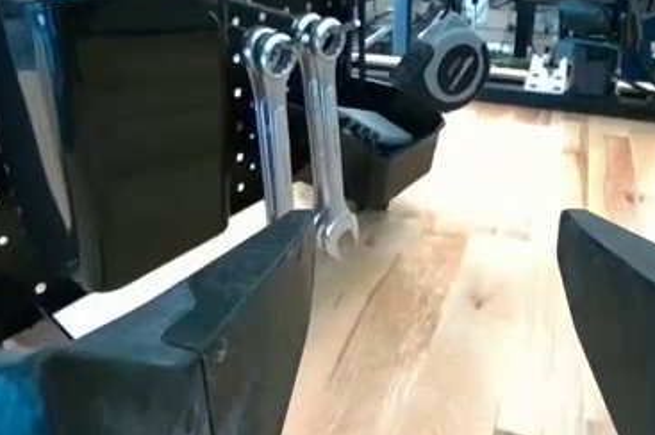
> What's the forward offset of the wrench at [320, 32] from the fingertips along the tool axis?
20.8 cm
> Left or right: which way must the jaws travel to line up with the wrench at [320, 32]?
left
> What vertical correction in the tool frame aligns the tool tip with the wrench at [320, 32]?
0.3 cm up
